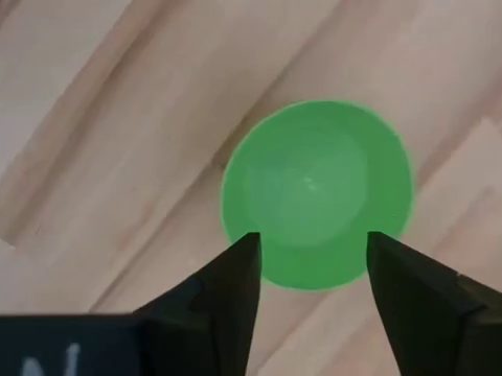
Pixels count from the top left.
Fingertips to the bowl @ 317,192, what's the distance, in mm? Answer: Around 133 millimeters
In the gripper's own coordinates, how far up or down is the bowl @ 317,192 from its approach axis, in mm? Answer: 28 millimeters down
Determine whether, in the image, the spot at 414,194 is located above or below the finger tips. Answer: Above
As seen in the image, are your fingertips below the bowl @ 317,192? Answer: Yes
